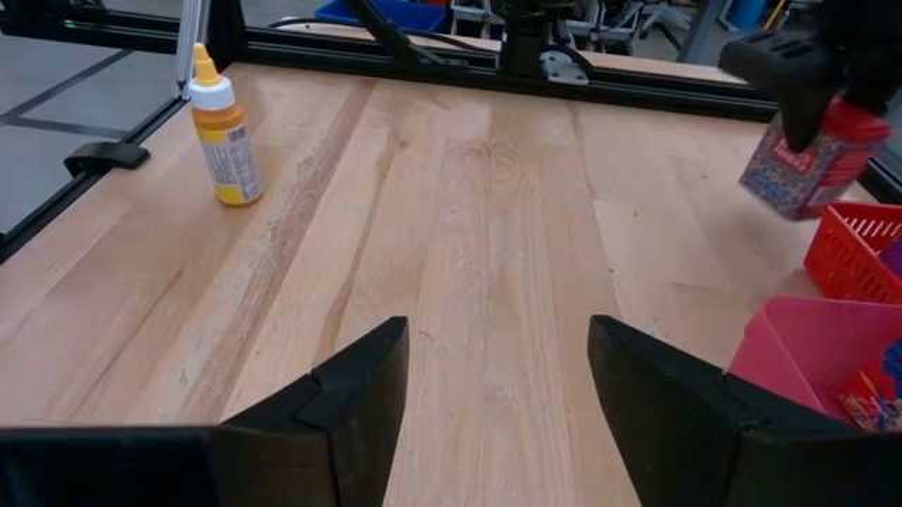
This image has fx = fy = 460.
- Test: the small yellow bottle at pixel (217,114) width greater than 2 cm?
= yes
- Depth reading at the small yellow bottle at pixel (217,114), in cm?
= 31.4
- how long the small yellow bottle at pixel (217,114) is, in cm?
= 11.7
